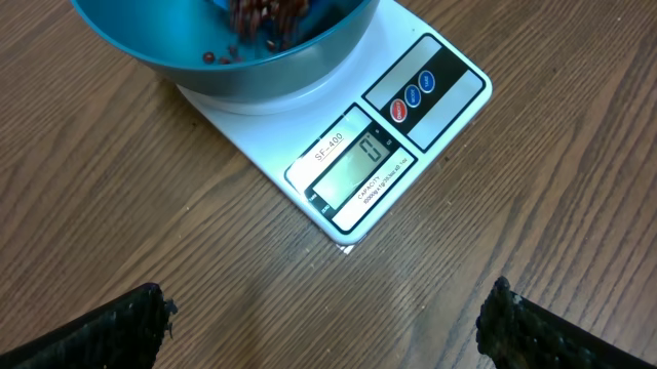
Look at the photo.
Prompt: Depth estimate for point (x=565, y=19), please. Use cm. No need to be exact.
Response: 25 cm.

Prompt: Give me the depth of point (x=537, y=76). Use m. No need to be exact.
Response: 0.24 m.

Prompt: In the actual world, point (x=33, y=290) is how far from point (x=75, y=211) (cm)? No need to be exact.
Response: 6 cm.

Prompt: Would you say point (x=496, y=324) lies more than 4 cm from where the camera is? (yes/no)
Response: Yes.

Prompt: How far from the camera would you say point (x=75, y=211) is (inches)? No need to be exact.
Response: 9 in.

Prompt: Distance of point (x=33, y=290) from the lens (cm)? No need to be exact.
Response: 22 cm.

